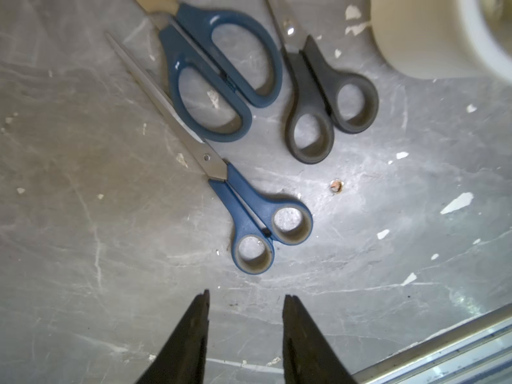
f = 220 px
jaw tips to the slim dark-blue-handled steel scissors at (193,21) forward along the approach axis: 3.2 inches
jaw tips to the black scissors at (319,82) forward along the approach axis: 3.2 inches
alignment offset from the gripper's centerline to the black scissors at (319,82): Right 1.8 inches and up 3.2 inches
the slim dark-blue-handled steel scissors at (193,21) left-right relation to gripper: Left
